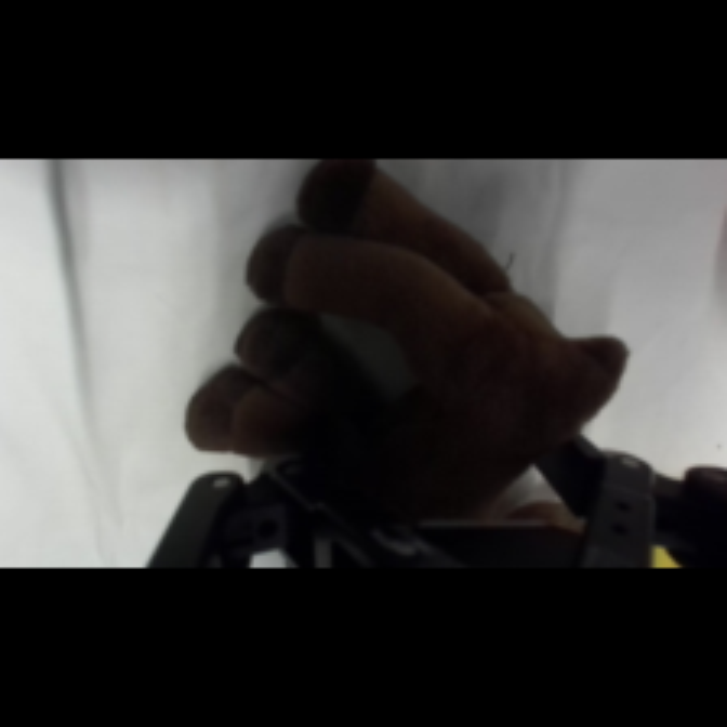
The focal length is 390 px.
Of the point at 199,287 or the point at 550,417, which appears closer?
the point at 550,417

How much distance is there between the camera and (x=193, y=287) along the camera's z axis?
0.15 meters

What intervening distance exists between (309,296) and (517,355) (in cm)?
6.3

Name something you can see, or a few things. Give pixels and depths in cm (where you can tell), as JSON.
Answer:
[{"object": "white table", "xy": [115, 326], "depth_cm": 15.6}, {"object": "deer", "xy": [413, 365]}]

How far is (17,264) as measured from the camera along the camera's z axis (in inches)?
5.83

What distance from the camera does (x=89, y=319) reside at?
0.15 metres

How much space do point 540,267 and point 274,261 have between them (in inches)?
4.20

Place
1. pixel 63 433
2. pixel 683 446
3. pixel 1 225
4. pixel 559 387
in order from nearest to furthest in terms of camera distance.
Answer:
pixel 559 387 → pixel 1 225 → pixel 63 433 → pixel 683 446

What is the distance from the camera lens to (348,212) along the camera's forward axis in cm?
12.6

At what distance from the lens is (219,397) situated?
0.14 metres

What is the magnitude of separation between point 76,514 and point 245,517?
0.427ft

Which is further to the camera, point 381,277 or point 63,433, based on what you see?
point 63,433

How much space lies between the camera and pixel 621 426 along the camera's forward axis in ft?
0.60

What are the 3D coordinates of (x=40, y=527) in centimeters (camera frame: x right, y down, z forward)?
(-14.5, 7.1, 17.5)

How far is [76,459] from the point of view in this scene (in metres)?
0.17

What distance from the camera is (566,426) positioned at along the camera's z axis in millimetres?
112

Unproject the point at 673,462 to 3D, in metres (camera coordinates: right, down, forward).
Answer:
(0.148, 0.045, 0.189)

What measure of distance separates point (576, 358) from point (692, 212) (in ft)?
0.35
